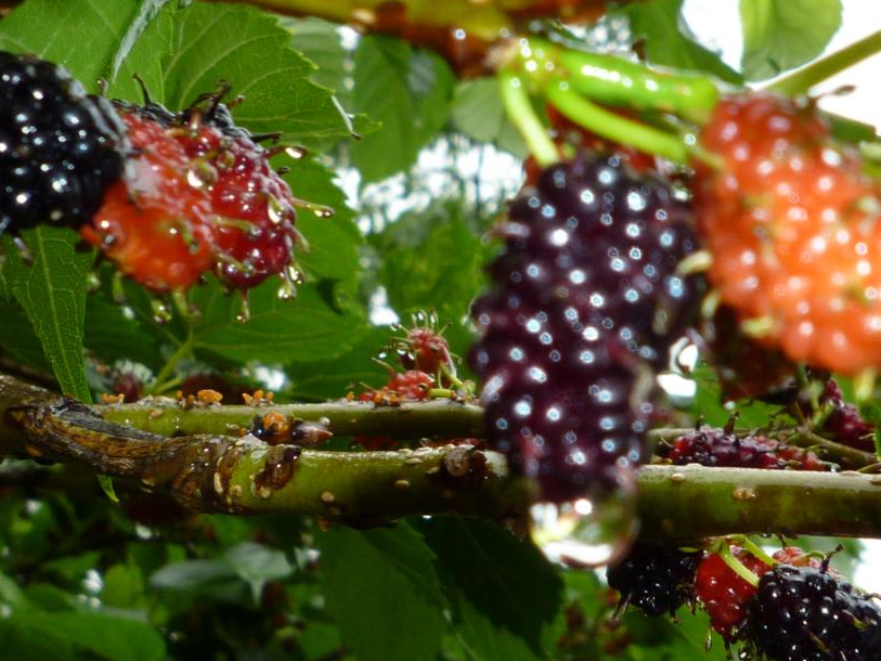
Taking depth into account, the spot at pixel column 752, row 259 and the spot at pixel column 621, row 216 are 0.3 inches apart.
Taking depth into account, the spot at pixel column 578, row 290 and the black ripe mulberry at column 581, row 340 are 0.1 inches apart.
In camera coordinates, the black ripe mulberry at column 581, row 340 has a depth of 4.2 inches.
